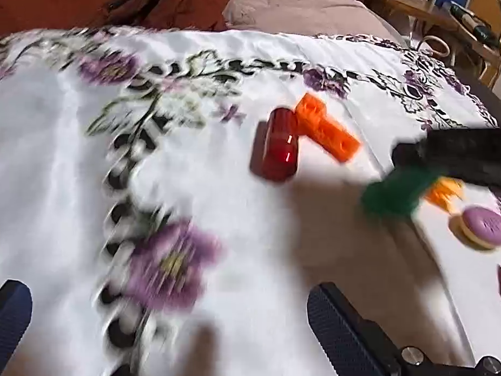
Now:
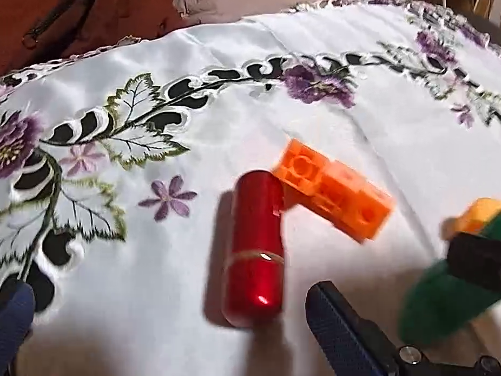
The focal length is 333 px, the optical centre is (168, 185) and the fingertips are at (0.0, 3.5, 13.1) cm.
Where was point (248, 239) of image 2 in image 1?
[279, 132]
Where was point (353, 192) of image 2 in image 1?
[338, 130]
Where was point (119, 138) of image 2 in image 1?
[196, 80]
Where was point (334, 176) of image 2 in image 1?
[328, 120]
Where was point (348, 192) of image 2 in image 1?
[336, 129]
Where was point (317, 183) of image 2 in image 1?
[318, 121]
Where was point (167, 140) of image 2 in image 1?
[228, 87]
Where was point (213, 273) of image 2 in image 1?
[255, 153]
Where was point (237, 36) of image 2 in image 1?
[275, 43]
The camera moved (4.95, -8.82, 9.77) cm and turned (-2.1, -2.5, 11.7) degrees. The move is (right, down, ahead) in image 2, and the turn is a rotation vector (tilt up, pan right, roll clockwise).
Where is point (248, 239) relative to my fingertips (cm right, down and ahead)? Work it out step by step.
Match in image 1: (279, 132)
Lens distortion: small
Corrected for the turn = (279, 132) rotated by (2.1, 2.5, -11.7) degrees = (282, 95)
Shift in y = 95 - 239 = -144 px
Pixels from centre = 95 - 185 = -90 px
Depth = (focal length * move down - pixels from centre * move ahead) / shift = (333 * (-8.82) - (-90) * 9.77) / (-144) = (-2937.06 - (-879.3)) / (-144) = -2057.76 / (-144) = 14.3 cm
Right of the camera = (x - centre x) * depth / focal length = (248 - 168) * 14.3 / 333 = 3.4 cm
Down from the camera = (y - centre y) * depth / focal length = (239 - 185) * 14.3 / 333 = 2.3 cm
From the fingertips = (right, down, depth) - fingertips = (3.4, 2.3, 14.3) - (0.0, 3.5, 13.1) = (3.4, -1.2, 1.2) cm
Is that point where the fingertips would close? maybe
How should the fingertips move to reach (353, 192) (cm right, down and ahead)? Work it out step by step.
Match in image 1: (338, 130)
Lens distortion: too large to triangulate
Depth by eye: about 14.5 cm
Right of the camera: about 9.0 cm
Down from the camera: about 0.3 cm
From the fingertips = (right, down, depth) - fingertips = (9.0, 0.3, 14.5) - (0.0, 3.5, 13.1) = (9.0, -3.2, 1.4) cm
Is that point where the fingertips would close? no
